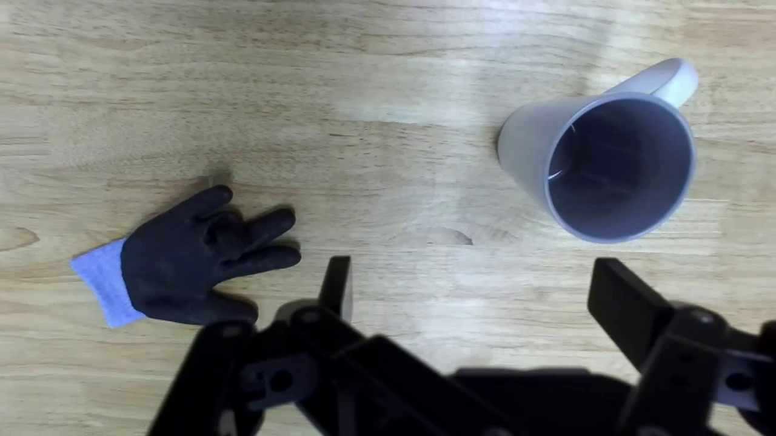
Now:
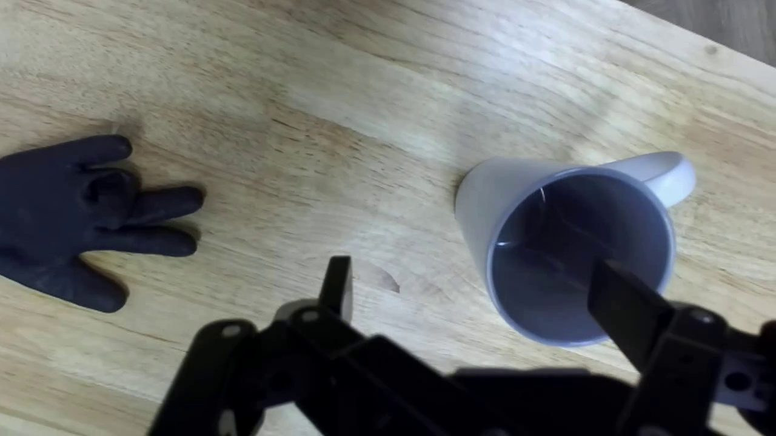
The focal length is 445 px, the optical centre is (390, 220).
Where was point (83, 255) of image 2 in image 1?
[215, 287]
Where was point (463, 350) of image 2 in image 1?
[540, 277]
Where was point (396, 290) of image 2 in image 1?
[470, 243]
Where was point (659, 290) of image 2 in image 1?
[690, 174]
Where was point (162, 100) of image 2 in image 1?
[239, 147]
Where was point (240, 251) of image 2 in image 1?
[334, 248]
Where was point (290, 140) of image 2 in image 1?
[347, 146]
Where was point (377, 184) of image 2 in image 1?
[428, 160]
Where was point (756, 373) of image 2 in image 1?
on the gripper
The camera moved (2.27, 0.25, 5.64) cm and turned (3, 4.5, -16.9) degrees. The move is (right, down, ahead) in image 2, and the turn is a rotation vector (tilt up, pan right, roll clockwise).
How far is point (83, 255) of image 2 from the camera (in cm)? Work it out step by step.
Match in image 1: (215, 287)
Lens distortion: small
With the camera's turn undone = (215, 287) rotated by (-3, -4.5, 16.9) degrees = (156, 252)
Parallax in x = 156 - 83 = 73 px
Pixels from centre = 156 - 390 = -234 px
Depth = (focal length * move right - pixels from centre * move ahead) / parallax = (445 * 2.27 - (-234) * 5.64) / 73 = (1010.15 - (-1319.76)) / 73 = 2329.91 / 73 = 31.9 cm
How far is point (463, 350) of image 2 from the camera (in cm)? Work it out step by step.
Match in image 1: (540, 277)
Lens distortion: small
With the camera's turn undone = (540, 277) rotated by (-3, -4.5, 16.9) degrees = (478, 335)
Parallax in x = 478 - 463 = 15 px
Pixels from centre = 478 - 390 = 88 px
Depth = (focal length * move right - pixels from centre * move ahead) / parallax = (445 * 2.27 - 88 * 5.64) / 15 = (1010.15 - 496.32) / 15 = 513.83 / 15 = 34.3 cm
